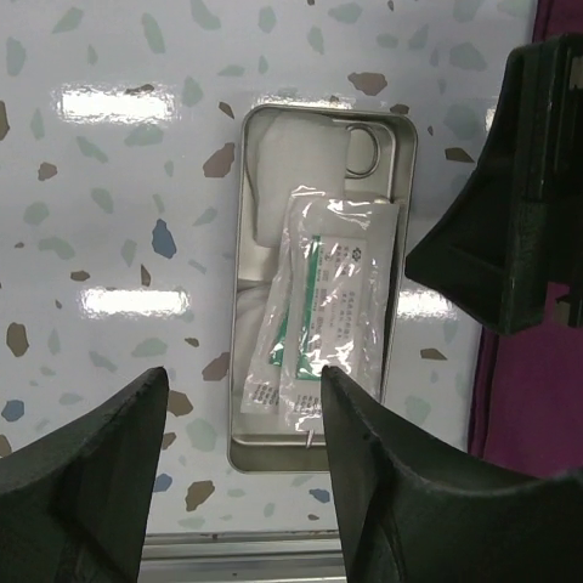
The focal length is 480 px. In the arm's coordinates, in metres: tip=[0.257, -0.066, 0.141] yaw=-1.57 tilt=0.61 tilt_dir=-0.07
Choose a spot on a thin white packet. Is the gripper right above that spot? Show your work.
Thin white packet: pixel (343, 239)
Going straight down, the gripper lands at: (241, 287)
Gap right in the image: about 0.054 m
Gap up in the image: about 0.029 m
Image right, in the arm's axes = (cos(yaw), sin(yaw)) = (cos(-1.57), sin(-1.57)) = (0.001, -1.000)
Image up, in the arm's axes = (-sin(yaw), cos(yaw)) = (1.000, 0.001)
Move = gap right * image right + gap up * image up = 0.054 * (0.001, -1.000) + 0.029 * (1.000, 0.001) = (0.029, -0.054) m
New position = tip + move = (0.257, -0.066) + (0.029, -0.054) = (0.286, -0.120) m
Length of the move = sqrt(0.029^2 + (-0.054)^2) = 0.061 m
Lined up (within 0.02 m)? 0.061 >= 0.02, so no
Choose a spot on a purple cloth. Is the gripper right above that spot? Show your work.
Purple cloth: pixel (561, 403)
Going straight down, the gripper lands at: (241, 287)
Gap right in the image: about 0.208 m
Gap up in the image: about -0.078 m
Image right, in the arm's axes = (cos(yaw), sin(yaw)) = (cos(-1.57), sin(-1.57)) = (0.001, -1.000)
Image up, in the arm's axes = (-sin(yaw), cos(yaw)) = (1.000, 0.001)
Move = gap right * image right + gap up * image up = 0.208 * (0.001, -1.000) + (-0.078) * (1.000, 0.001) = (-0.078, -0.208) m
New position = tip + move = (0.257, -0.066) + (-0.078, -0.208) = (0.179, -0.274) m
Length of the move = sqrt((-0.078)^2 + (-0.208)^2) = 0.222 m
Lined up (within 0.02 m)? 0.222 >= 0.02, so no
